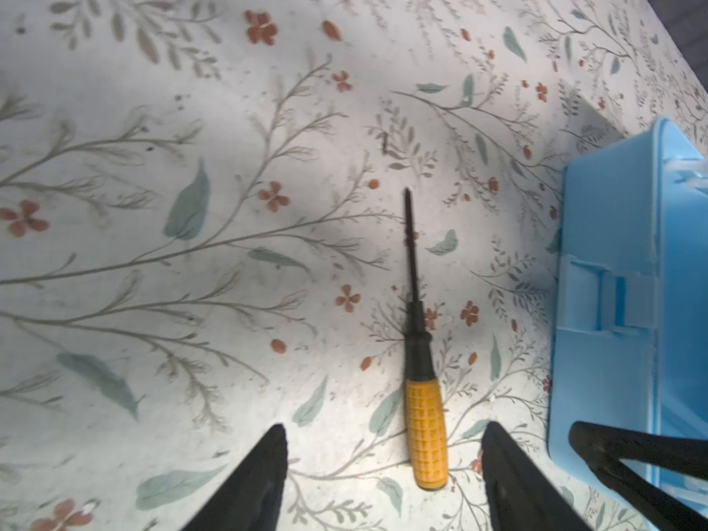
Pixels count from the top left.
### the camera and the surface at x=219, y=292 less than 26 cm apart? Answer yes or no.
Yes

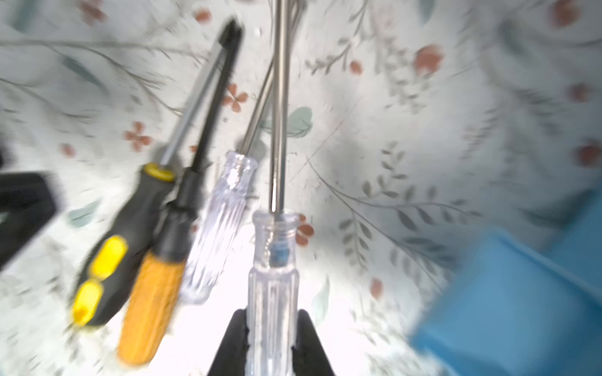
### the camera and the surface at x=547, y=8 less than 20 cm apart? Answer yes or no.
Yes

